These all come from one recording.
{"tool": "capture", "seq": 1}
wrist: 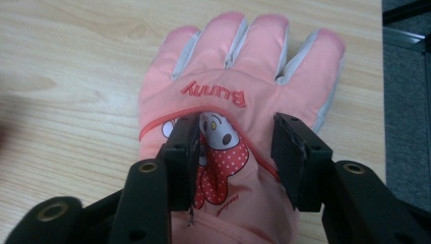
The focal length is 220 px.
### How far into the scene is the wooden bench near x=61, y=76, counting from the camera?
15.3 centimetres

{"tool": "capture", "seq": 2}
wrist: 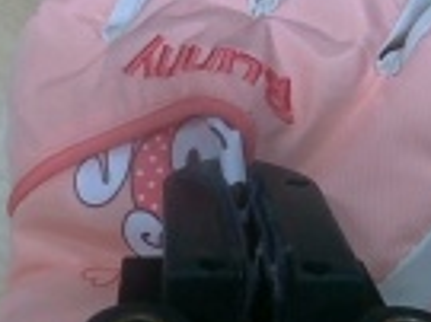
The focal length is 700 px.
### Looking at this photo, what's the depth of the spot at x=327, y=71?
12.2 centimetres

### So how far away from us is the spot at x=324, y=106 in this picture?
12.2 centimetres

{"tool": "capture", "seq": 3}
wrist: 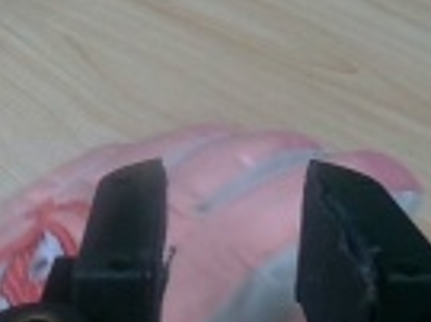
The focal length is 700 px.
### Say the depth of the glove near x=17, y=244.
17.7 centimetres

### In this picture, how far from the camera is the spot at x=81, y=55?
32.4 centimetres

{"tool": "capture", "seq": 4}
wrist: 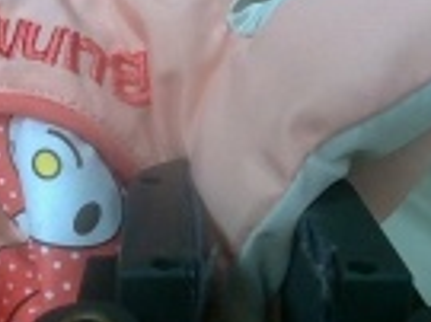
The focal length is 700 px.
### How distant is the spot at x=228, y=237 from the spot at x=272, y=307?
1.2 centimetres

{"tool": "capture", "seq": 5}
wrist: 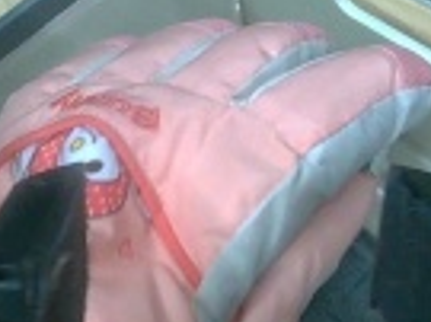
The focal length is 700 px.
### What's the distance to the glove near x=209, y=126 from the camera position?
16.4 centimetres

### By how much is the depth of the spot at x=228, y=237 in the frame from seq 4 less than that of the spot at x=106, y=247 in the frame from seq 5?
4.6 centimetres

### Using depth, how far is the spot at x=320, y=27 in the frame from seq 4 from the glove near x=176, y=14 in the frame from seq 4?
2.0 centimetres

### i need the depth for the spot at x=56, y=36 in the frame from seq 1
16.6 centimetres

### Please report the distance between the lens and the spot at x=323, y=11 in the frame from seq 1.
18.5 centimetres

